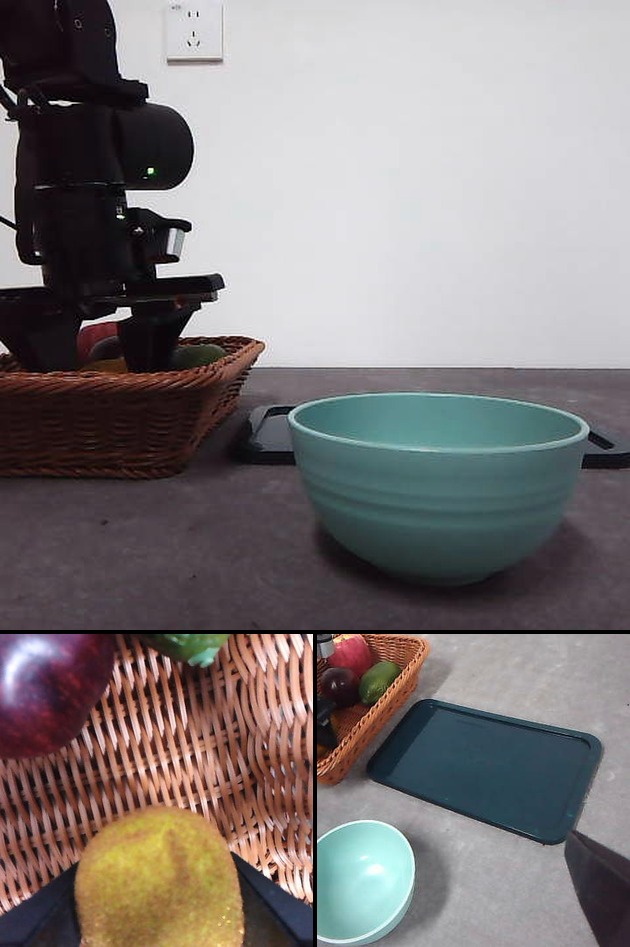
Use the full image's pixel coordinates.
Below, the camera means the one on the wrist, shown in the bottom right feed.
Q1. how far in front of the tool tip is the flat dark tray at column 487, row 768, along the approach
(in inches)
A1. 13 inches

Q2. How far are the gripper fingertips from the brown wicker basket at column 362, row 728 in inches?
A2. 15 inches

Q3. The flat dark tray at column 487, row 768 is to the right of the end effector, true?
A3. Yes

